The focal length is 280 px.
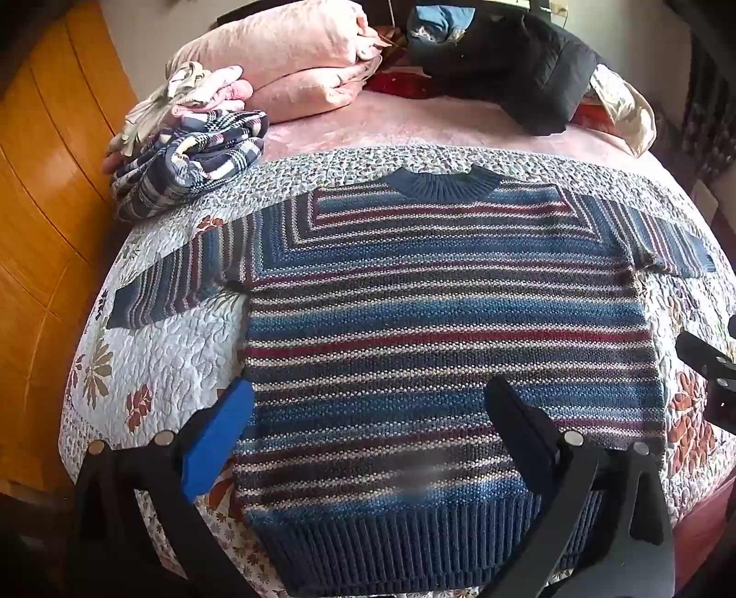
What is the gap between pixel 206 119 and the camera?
44.2 centimetres

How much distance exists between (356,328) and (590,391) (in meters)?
0.264

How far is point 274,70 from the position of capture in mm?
514

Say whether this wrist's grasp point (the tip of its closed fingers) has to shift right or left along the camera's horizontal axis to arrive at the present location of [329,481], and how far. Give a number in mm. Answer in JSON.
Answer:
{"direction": "left", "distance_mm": 35}

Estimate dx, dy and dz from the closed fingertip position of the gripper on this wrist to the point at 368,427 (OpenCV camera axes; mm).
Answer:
(-1, 78, 106)

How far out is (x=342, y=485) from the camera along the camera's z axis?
0.208 meters

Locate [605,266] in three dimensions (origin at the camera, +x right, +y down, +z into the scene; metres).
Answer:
(0.322, -0.048, 0.283)

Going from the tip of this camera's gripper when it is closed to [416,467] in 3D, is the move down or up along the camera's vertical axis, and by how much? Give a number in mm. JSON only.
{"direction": "down", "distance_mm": 108}

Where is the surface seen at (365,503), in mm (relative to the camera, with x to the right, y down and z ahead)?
(-4, 175, 199)

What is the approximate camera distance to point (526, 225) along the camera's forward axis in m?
0.342

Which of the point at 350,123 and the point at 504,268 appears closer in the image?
the point at 504,268

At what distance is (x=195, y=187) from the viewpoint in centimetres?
43.8

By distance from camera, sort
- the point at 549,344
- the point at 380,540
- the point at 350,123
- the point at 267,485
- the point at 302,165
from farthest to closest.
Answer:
the point at 350,123
the point at 302,165
the point at 549,344
the point at 267,485
the point at 380,540

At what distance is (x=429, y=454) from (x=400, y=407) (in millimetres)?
52

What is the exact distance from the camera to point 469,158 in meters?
0.455

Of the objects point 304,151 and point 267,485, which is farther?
point 304,151

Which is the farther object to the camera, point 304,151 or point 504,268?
point 304,151

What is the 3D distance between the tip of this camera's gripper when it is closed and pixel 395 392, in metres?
0.135

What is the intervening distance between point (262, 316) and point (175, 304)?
6.86 inches

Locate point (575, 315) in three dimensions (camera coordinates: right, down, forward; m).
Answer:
(0.239, 0.016, 0.264)

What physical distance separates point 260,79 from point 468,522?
941 millimetres

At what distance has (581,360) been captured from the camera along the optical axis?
0.236 m

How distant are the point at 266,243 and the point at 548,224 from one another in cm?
40.4

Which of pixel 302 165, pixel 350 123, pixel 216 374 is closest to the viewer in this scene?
pixel 216 374

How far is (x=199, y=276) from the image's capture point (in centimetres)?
37.6

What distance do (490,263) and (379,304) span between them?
0.145 meters

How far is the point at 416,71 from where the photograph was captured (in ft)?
2.677
